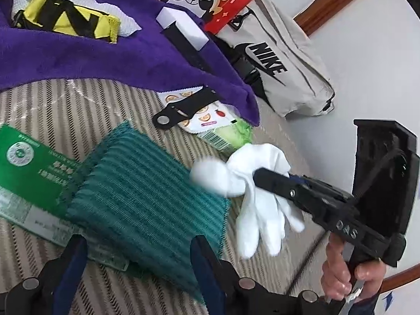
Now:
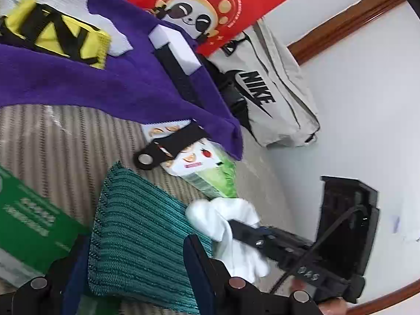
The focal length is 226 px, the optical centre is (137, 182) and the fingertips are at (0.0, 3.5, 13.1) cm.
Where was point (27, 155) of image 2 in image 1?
[55, 121]
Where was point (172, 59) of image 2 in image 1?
[180, 36]
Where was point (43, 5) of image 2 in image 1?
out of view
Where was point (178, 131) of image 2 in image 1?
[191, 95]
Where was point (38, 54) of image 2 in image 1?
[57, 35]
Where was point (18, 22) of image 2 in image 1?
[35, 14]
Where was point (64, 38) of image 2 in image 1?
[77, 23]
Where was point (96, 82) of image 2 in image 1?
[111, 56]
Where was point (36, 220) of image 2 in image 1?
[69, 180]
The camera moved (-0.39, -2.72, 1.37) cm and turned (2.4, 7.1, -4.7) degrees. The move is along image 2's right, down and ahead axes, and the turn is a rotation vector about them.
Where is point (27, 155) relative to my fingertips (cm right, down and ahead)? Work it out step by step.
Match in image 1: (55, 121)
Lens distortion: too large to triangulate
Estimated depth ~ 12.9 cm
Right of the camera ~ -6.9 cm
Down from the camera ~ -1.7 cm
From the fingertips = (right, down, depth) - fingertips = (-6.9, -1.7, 12.9) - (0.0, 3.5, 13.1) = (-6.9, -5.2, -0.2) cm
If I closed now, would that point be between the fingertips? no
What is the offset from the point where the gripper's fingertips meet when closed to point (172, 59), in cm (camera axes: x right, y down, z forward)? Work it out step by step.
Match in image 1: (180, 36)
Lens distortion: too large to triangulate
Estimated depth ~ 28.3 cm
Right of the camera ~ 4.9 cm
Down from the camera ~ -17.3 cm
From the fingertips = (right, down, depth) - fingertips = (4.9, -17.3, 28.3) - (0.0, 3.5, 13.1) = (4.9, -20.8, 15.2) cm
If I closed now, would that point be between the fingertips? no
